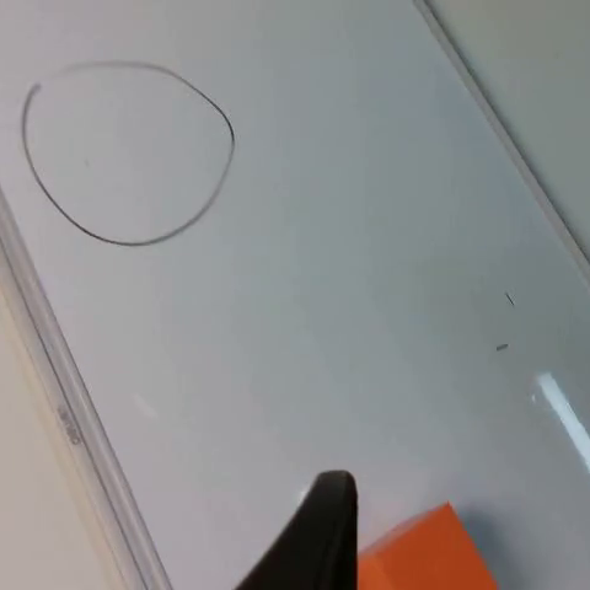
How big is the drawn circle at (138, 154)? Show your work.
Physical span ≈ 12.0 cm
Opposite edges: (25, 154), (232, 154)
Span in the image = 232 - 25 = 207 px
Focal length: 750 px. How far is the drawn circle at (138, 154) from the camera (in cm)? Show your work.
Depth = focal length × physical span / span in the image = 750 × 12.0 / 207 = 43.5 cm
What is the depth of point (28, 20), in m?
0.478
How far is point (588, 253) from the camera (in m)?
0.601
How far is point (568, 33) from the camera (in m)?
0.701
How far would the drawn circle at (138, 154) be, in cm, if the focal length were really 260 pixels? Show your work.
Depth = focal length × physical span / span in the image = 260 × 12.0 / 207 = 15.1 cm
